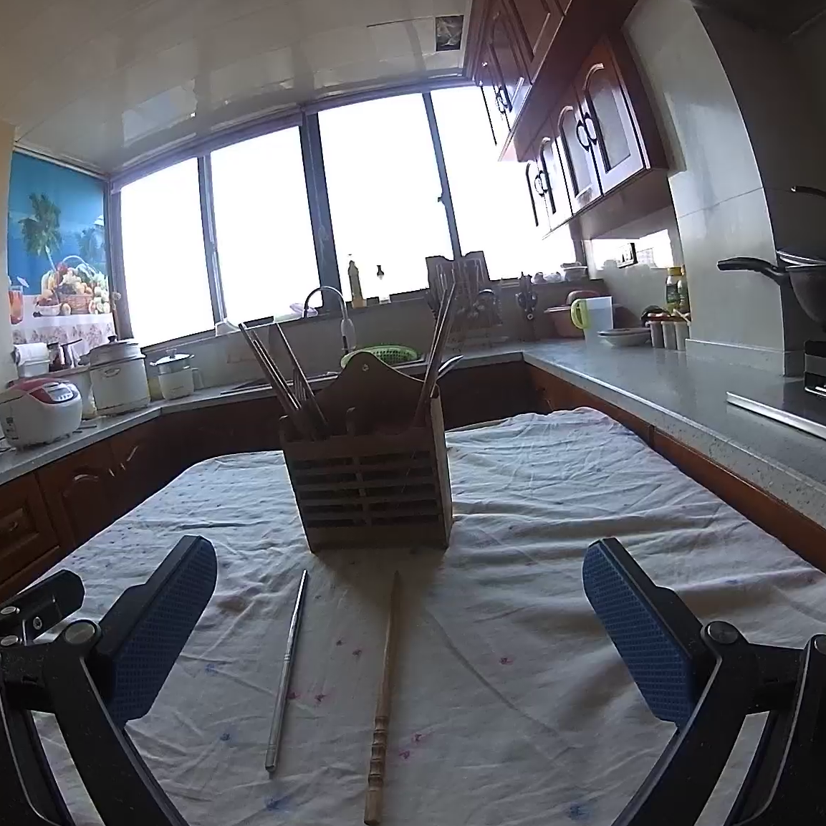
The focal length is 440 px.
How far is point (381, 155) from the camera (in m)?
2.047
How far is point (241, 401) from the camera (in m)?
1.569
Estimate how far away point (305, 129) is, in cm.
201.4
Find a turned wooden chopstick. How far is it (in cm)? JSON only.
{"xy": [377, 777], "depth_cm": 15.9}
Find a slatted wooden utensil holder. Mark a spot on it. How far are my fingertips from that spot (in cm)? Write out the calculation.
Where the fingertips would meet: at (400, 531), depth ≈ 12.9 cm
Slatted wooden utensil holder: at (373, 486), depth ≈ 39.6 cm
Ahead = object depth - fingertip depth = 39.6 - 12.9 = 26.7 cm
Right of the fingertips ≈ -2.2 cm
Down from the fingertips ≈ 3.3 cm
Straight-line distance = sqrt(ahead^2 + right^2 + down^2) = sqrt(26.7^2 + (-2.2)^2 + 3.3^2) = 27.0 cm
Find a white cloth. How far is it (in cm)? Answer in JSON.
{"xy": [524, 735], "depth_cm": 17.3}
